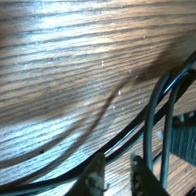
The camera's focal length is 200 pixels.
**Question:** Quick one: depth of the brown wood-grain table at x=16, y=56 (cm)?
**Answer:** 9.0

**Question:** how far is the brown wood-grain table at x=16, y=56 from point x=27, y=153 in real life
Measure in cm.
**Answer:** 5.2

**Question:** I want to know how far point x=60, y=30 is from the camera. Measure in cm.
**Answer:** 9.3

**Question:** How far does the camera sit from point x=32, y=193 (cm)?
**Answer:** 12.1

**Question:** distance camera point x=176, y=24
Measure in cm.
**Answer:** 12.1

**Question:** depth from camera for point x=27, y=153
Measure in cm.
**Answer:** 11.1

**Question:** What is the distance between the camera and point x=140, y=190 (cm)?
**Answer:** 6.5

